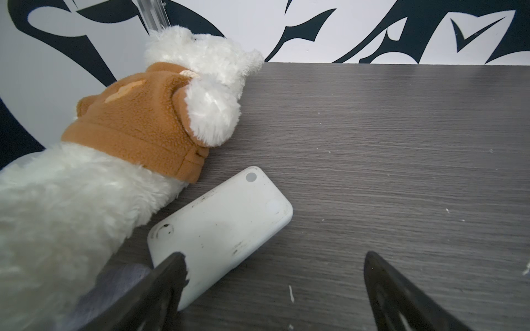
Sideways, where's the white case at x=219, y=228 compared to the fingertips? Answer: My estimate is 4.0 cm to the left.
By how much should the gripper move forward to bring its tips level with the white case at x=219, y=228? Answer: The white case at x=219, y=228: 4.6 cm.
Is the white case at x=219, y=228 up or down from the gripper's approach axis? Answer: Shift down.
